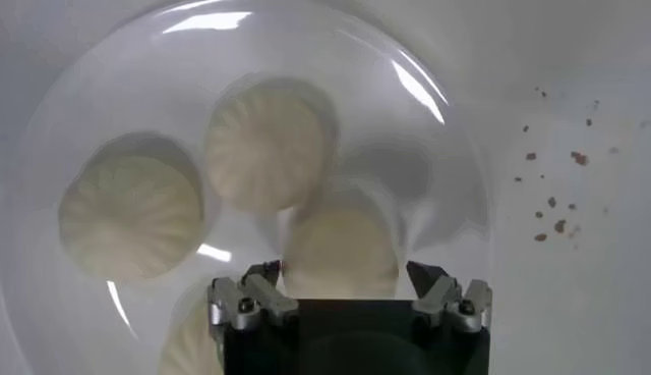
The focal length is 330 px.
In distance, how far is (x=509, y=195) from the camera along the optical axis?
0.261 metres

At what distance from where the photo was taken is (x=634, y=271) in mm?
273

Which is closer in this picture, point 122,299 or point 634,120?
point 122,299

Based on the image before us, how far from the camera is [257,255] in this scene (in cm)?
24.0

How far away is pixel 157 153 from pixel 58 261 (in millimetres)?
97

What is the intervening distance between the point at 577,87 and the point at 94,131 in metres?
0.359

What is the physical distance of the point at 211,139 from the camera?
228 millimetres

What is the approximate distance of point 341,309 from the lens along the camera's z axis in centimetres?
15.8

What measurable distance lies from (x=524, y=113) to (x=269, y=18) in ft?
0.671

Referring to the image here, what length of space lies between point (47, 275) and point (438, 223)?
273 mm

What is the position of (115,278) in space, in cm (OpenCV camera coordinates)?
(-14.2, 5.9, 22.0)

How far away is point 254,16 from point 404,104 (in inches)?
4.55

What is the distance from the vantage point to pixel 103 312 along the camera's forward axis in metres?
0.229

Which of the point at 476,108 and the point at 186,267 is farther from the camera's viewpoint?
the point at 476,108

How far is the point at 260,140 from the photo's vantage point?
0.228m

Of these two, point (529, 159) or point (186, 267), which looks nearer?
point (186, 267)

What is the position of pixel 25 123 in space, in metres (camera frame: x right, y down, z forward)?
(-0.207, -0.044, 0.225)

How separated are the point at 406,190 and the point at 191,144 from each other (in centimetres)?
15.6

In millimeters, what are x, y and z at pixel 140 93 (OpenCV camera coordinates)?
(-125, -63, 219)

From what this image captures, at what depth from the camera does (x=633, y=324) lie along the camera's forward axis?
27.3cm

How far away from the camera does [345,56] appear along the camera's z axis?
8.91 inches
